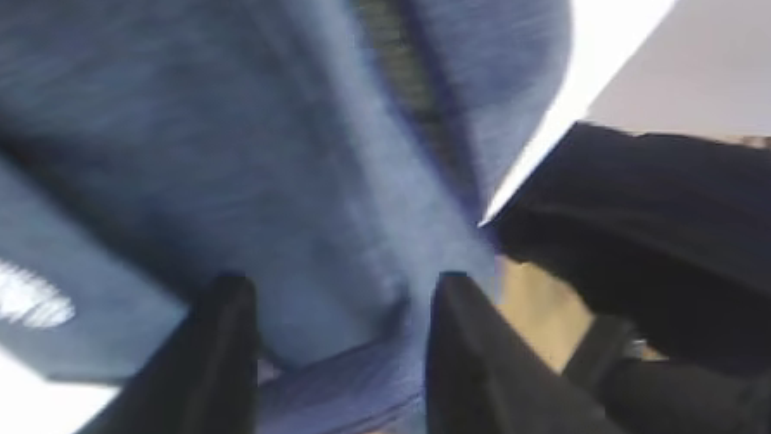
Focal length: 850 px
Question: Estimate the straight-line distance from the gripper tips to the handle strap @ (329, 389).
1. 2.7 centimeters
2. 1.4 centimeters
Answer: 2

